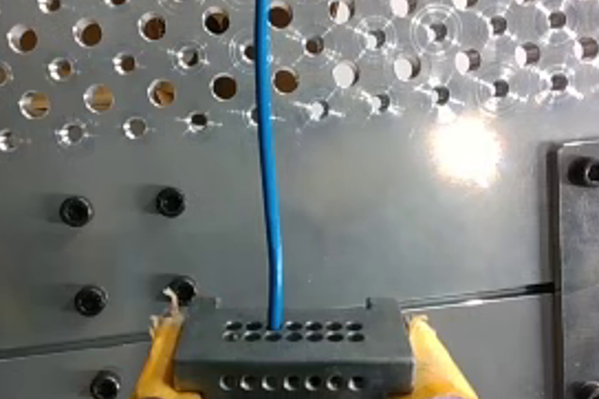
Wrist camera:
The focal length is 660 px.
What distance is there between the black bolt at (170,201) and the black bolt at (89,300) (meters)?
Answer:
0.043m
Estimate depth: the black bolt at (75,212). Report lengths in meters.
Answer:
0.216m
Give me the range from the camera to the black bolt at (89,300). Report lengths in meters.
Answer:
0.222m
